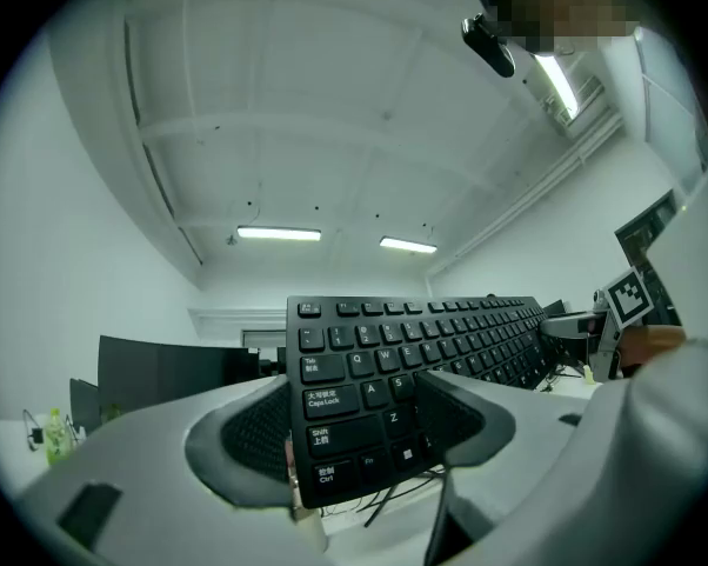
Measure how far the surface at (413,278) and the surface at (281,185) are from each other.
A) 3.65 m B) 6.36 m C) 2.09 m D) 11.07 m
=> A
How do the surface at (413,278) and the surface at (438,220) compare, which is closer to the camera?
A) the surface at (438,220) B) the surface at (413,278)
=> A
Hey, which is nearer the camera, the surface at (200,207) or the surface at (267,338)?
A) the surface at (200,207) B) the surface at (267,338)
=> A
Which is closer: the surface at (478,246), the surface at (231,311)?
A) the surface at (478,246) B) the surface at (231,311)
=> B
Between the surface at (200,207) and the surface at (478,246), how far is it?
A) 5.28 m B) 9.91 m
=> A
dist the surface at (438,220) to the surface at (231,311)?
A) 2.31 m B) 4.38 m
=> B
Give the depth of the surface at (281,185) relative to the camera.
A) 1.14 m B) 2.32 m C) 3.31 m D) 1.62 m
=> B
